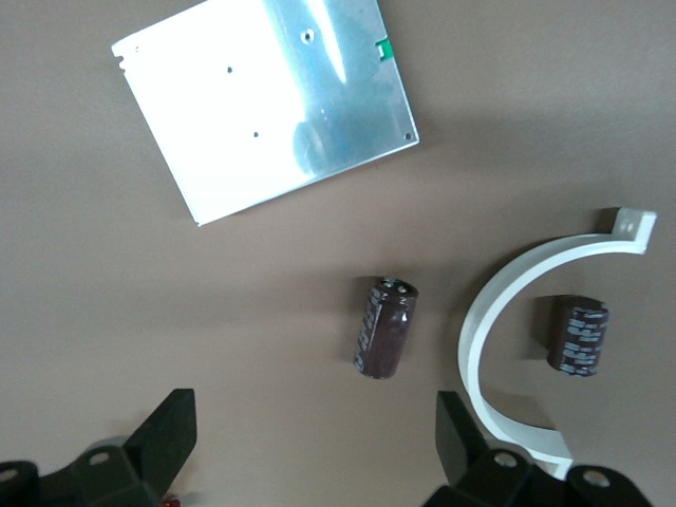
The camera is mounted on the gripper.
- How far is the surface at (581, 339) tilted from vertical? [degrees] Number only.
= 72
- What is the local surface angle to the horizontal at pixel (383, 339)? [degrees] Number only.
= 3
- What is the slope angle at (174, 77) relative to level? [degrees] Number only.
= 1
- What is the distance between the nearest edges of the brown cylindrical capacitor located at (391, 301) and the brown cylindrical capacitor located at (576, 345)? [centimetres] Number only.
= 9.4
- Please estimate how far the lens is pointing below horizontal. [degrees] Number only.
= 73
